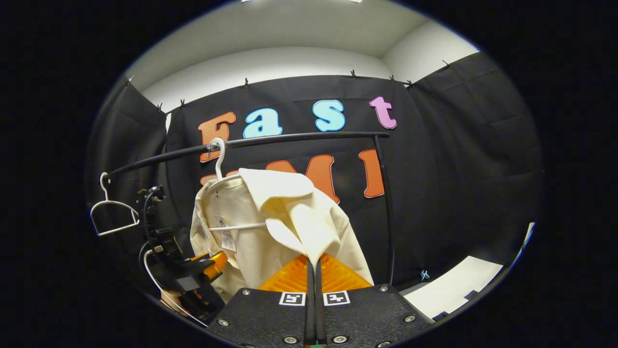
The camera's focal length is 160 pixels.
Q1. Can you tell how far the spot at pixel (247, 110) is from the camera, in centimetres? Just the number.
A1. 87.5

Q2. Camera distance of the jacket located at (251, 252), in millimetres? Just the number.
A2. 249

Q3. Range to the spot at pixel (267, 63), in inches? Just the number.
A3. 36.8

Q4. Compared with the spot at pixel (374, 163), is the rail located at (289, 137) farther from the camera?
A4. no

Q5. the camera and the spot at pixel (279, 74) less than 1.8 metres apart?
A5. yes

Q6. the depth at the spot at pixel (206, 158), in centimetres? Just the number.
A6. 81.6

